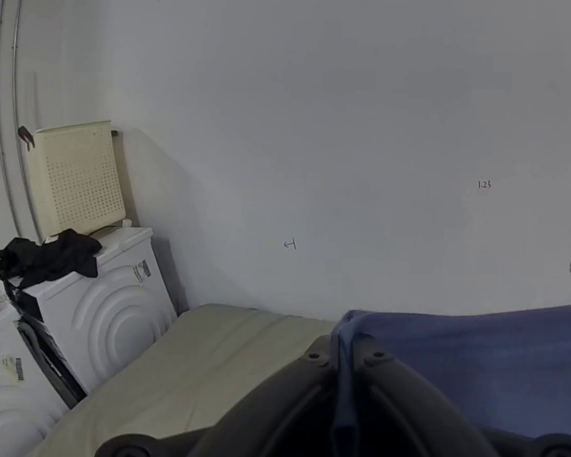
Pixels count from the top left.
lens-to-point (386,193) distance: 85.3 cm.
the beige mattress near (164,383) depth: 81.1 cm.
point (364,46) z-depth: 72.7 cm.
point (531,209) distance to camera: 66.8 cm.
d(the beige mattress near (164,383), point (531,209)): 122.4 cm.
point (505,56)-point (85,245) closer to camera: Point (505,56).
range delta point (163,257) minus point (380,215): 54.0 cm.
